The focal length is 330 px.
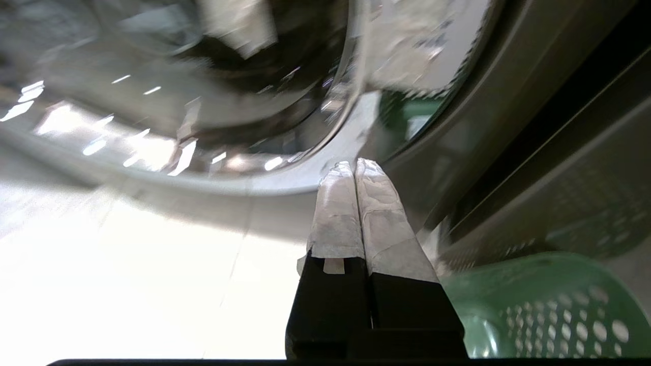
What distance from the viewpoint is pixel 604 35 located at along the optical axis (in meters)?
0.203

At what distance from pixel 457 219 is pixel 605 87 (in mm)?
265

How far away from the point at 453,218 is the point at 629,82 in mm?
281

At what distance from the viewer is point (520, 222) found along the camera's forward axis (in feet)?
1.226

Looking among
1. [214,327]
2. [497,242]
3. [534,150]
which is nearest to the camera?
[534,150]

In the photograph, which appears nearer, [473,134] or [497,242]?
[473,134]

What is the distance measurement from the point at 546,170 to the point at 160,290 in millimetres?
734

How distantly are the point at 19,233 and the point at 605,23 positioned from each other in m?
1.094

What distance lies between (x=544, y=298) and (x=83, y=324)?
862 millimetres

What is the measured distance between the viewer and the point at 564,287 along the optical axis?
1.389 feet

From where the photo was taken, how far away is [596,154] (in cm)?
24.8

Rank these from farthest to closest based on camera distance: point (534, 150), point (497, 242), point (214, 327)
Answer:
point (214, 327), point (497, 242), point (534, 150)

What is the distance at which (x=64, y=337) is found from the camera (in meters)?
0.679

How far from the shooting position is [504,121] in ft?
0.901

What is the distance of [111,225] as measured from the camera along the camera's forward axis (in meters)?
0.774

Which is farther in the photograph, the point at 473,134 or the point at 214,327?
the point at 214,327

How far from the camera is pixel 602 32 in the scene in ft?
0.659

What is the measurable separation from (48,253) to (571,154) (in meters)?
0.992

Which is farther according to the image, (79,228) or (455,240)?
(79,228)

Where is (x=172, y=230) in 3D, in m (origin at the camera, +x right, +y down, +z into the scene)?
(-0.358, 0.111, 0.761)

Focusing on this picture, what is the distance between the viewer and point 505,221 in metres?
0.388

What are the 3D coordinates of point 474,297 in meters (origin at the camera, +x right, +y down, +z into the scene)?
(0.264, 0.207, 0.590)

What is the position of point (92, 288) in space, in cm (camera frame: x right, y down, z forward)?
(-51.5, 23.4, 71.7)
